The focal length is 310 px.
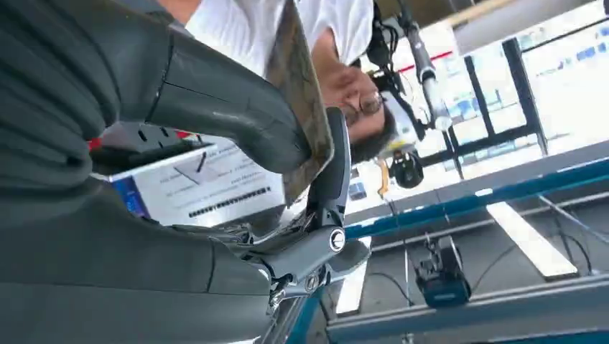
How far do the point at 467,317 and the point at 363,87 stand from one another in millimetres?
1878

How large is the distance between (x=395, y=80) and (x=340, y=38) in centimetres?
105.3

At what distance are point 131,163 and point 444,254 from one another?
1731 mm

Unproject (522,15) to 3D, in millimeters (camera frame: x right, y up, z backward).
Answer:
(1563, 1144, -2210)

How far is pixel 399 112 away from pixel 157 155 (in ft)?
4.040

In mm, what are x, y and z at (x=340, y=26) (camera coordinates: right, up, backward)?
(94, 387, -812)

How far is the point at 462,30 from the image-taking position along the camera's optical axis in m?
2.335

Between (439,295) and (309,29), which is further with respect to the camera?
(439,295)

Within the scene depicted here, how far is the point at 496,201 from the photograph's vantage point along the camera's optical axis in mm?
3255

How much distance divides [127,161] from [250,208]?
433.0cm

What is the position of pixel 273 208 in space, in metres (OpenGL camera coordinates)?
(-0.531, -0.583, -5.201)

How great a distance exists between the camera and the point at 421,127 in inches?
68.38

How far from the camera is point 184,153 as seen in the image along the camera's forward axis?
1212 mm

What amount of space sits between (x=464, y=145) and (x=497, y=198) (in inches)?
75.05

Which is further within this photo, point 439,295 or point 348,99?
point 439,295

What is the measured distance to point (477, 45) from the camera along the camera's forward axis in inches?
91.77

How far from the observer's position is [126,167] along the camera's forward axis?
1017mm

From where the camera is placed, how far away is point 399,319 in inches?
81.24

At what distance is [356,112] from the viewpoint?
0.742m

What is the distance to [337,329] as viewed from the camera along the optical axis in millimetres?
2221
